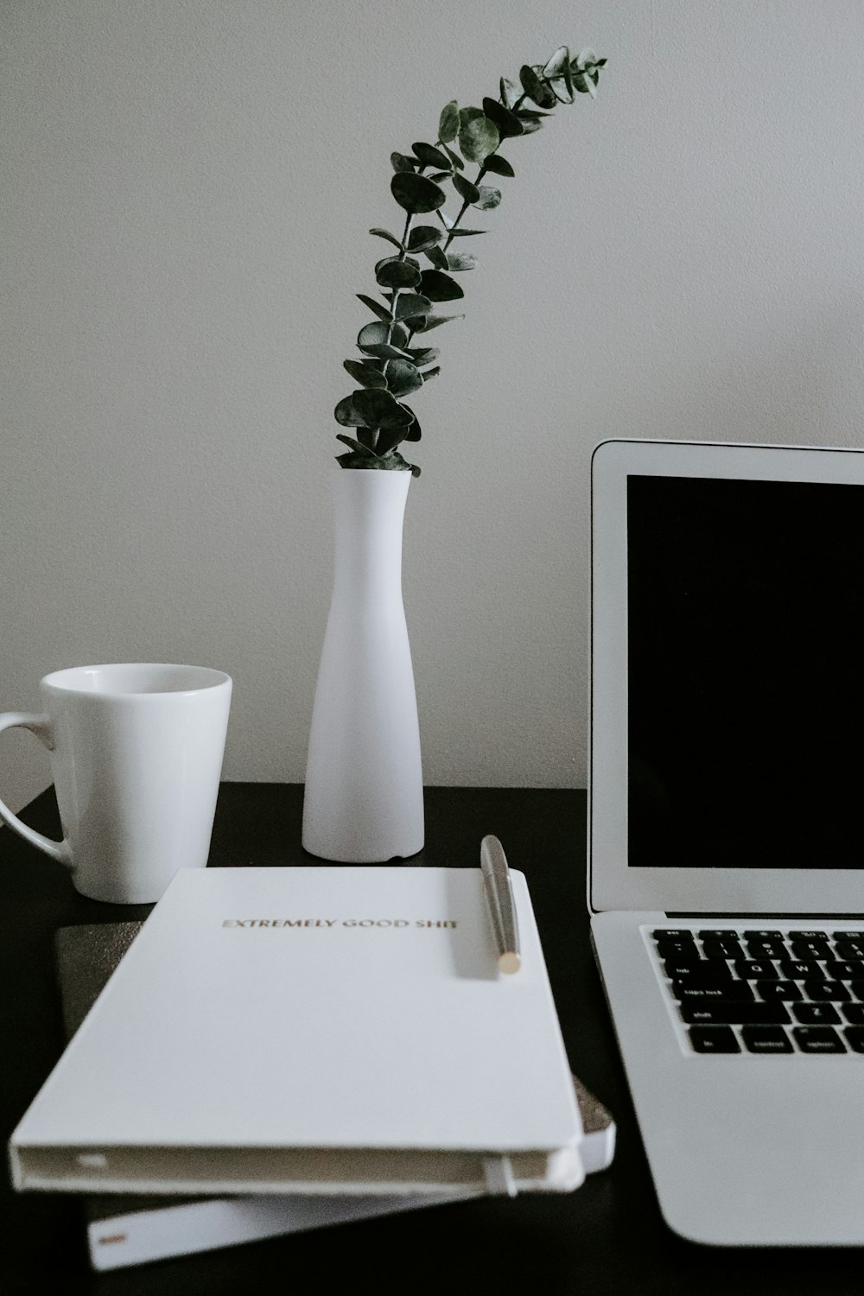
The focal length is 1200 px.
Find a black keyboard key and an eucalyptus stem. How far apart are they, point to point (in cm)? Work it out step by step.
Black keyboard key: at (733, 1013), depth ≈ 43.4 cm
Eucalyptus stem: at (436, 279), depth ≈ 54.9 cm
Difference across the image ≈ 31.8 cm
Depth difference = 54.9 − 43.4 = 11.5 cm
Total distance = √(difference across the image² + depth difference²) = √(31.8² + 11.5²) = 33.8 cm
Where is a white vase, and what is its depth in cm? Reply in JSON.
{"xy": [365, 686], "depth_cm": 57.0}
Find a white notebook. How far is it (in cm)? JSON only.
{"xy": [314, 1045], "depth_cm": 36.1}
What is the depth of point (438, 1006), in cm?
38.0
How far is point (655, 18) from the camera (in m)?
0.667
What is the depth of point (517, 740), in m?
0.730
